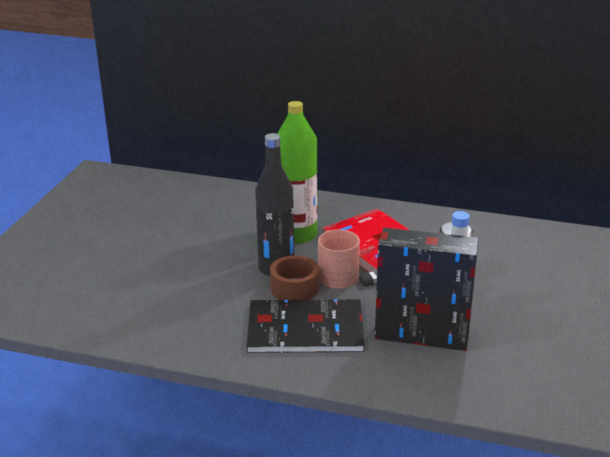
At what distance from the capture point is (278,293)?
6.020 ft

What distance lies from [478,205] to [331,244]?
553 mm

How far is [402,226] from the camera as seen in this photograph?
2.034 m

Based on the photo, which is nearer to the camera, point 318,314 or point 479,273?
point 318,314

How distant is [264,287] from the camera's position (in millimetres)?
1878

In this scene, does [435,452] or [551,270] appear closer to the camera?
[551,270]

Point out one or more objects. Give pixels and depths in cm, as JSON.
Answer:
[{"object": "mug", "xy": [338, 263], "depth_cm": 184.1}, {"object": "book", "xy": [305, 326], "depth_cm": 174.1}]

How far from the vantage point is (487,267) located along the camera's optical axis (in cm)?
193.3

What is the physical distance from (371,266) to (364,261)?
24 millimetres

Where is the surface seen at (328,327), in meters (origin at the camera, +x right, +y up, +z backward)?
(0.044, -0.186, -1.738)

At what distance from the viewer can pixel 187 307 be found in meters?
1.821

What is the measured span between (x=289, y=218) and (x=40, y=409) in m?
1.225

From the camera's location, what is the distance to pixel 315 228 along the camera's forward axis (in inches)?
80.00

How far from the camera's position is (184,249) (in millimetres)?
2006

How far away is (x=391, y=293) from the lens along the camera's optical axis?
5.467ft

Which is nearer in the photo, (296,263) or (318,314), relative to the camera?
(318,314)

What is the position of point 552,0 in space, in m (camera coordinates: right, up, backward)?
(0.537, 0.496, -2.005)

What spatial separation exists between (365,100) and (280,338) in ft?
2.527
